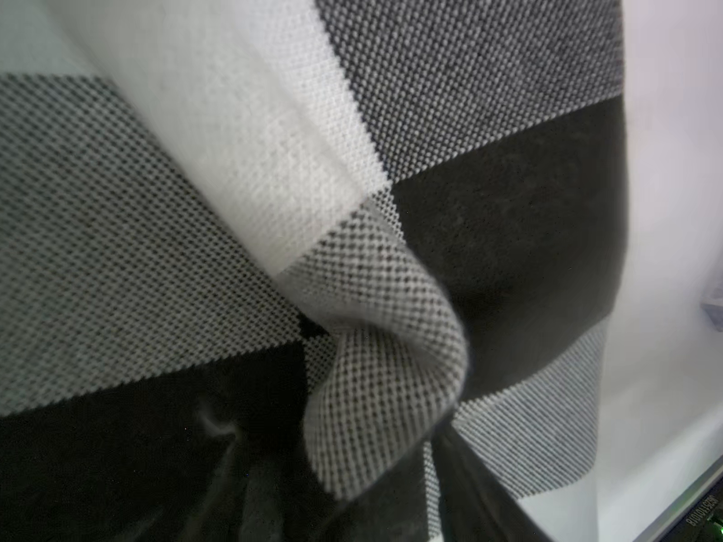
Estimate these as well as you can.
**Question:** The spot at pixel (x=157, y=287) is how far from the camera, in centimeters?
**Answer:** about 7.8 cm

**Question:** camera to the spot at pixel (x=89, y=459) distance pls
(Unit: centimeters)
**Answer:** about 7.5 cm

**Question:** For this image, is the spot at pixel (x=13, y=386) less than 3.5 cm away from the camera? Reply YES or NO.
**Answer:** NO

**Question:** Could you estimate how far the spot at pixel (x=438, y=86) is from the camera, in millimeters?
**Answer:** about 81 mm

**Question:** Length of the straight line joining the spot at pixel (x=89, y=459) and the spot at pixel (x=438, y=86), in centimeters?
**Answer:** about 12.9 cm

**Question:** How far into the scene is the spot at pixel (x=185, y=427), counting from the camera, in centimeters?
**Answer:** about 8.3 cm

